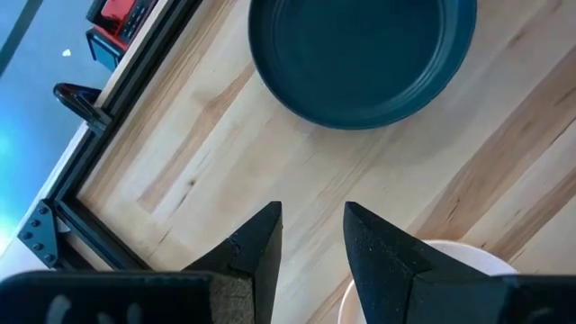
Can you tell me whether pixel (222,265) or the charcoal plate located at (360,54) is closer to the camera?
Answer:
pixel (222,265)
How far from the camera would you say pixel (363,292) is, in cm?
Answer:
about 8.6 centimetres
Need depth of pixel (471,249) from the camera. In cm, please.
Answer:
about 26.4 centimetres
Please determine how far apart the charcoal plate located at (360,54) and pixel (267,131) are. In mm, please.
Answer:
about 121 millimetres
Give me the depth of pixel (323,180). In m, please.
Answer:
about 0.303 metres
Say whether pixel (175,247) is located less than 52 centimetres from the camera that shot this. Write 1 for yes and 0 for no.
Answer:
1
